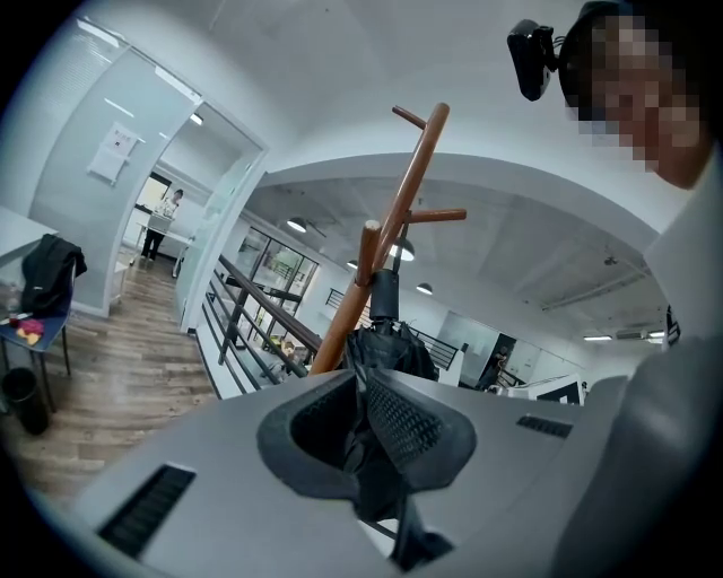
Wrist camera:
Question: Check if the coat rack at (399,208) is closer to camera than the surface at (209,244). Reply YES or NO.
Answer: YES

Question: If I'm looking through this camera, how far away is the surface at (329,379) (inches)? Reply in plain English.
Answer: The distance between the lens and the surface at (329,379) is 3 inches.

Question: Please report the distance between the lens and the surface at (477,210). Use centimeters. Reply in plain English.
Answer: The depth of the surface at (477,210) is 251 centimeters.

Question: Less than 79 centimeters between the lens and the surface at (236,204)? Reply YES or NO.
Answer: NO

